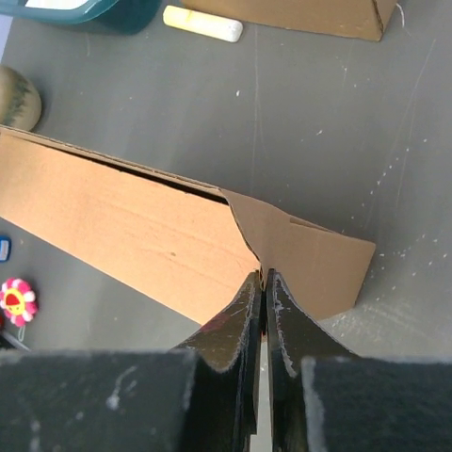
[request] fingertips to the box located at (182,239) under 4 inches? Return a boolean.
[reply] true
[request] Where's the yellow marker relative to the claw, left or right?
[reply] left
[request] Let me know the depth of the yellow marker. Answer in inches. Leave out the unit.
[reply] 16.8
